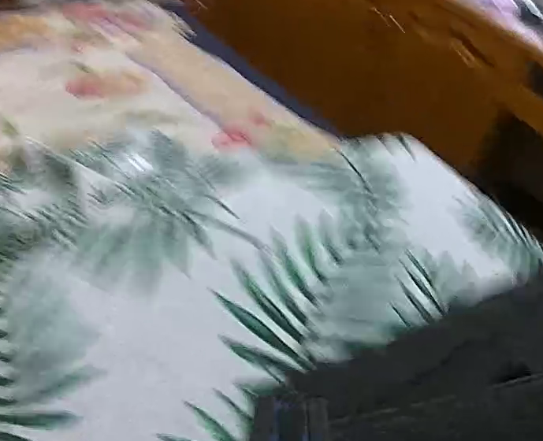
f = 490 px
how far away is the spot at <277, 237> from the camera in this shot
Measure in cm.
22.3
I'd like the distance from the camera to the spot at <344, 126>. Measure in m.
1.478
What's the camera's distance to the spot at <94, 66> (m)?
0.887
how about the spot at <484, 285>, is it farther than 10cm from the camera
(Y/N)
Y
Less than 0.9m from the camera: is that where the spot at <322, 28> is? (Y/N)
N
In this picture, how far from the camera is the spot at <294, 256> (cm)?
21.7
